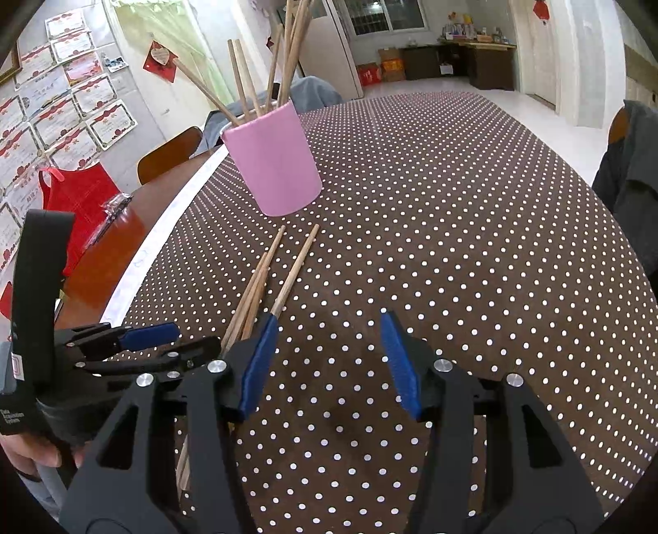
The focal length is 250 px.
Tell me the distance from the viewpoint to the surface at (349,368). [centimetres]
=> 14.8 centimetres
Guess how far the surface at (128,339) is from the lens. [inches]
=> 5.6 inches
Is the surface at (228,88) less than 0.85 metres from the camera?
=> no
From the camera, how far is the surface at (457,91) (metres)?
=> 0.440 metres
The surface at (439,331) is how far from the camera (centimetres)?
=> 14.6 centimetres
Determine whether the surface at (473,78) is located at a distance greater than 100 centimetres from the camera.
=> yes
